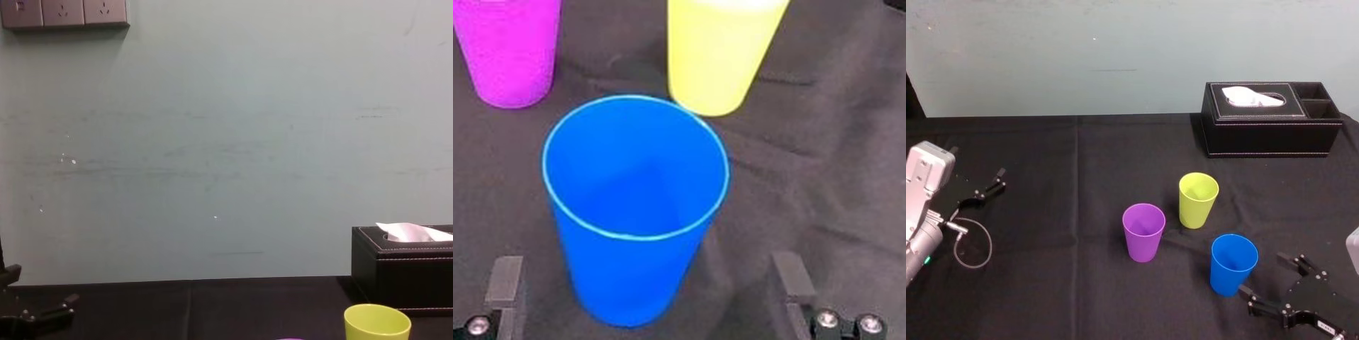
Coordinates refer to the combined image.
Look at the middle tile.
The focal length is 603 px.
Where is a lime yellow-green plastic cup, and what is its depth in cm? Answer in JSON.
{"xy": [728, 23], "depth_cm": 27.9}
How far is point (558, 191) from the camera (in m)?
0.228
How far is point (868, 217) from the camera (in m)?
0.290
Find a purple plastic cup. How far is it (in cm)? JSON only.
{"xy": [504, 17], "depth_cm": 27.9}
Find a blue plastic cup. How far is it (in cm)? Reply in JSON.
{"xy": [633, 212], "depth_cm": 26.8}
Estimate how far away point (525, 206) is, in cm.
28.8
